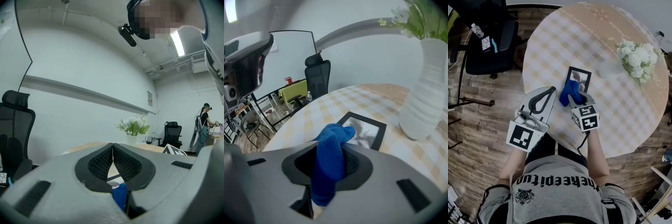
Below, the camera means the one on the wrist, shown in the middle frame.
the point at x=371, y=94 or the point at x=361, y=144 nearer to camera
Use a full sentence. Of the point at x=361, y=144 and the point at x=371, y=94, the one nearer the lens is the point at x=361, y=144.
Of the point at x=377, y=136 and the point at x=293, y=98, is the latter farther from the camera? Yes.
Estimate depth: the point at x=379, y=125. A rough figure will do. Use a full sentence. The range from the camera to the point at x=379, y=125 is 6 inches.
How much distance separates the camera from the point at x=381, y=75? A rough figure will do. Use a full sentence. From where the picture was taken, the point at x=381, y=75 is about 30 inches away.
From the camera, how far is the point at x=303, y=88? A rough figure will do. Use a full sentence. The distance from the camera to the point at x=303, y=88 is 57 inches.
Q: distance between the point at x=361, y=144 and the point at x=293, y=98? A rough figure will do. Use a full sentence. Between the point at x=361, y=144 and the point at x=293, y=98, the distance is 41 inches.
Please estimate how far the point at x=381, y=75 lies from the point at x=379, y=125. A rough figure will do. Use a full sentence. The Euclidean distance from the point at x=381, y=75 to the point at x=379, y=125 measures 39 inches.
